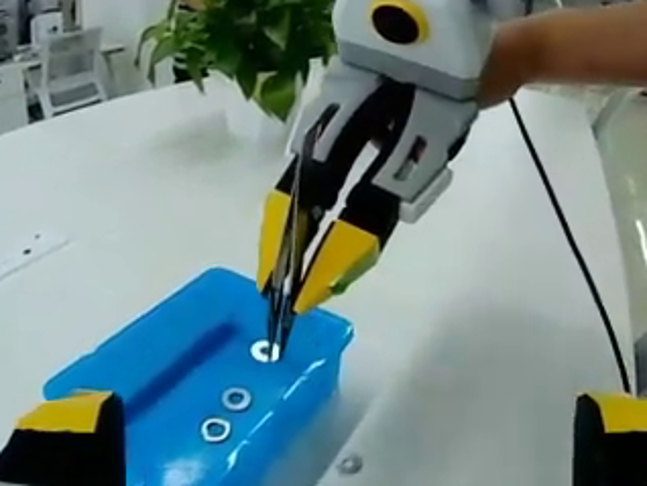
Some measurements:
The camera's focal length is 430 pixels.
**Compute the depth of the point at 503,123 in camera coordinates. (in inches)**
37.9 inches.

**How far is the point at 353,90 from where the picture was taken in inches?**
8.5 inches.

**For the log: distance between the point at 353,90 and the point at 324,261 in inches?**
3.7 inches.

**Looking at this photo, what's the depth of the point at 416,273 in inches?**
16.4 inches.

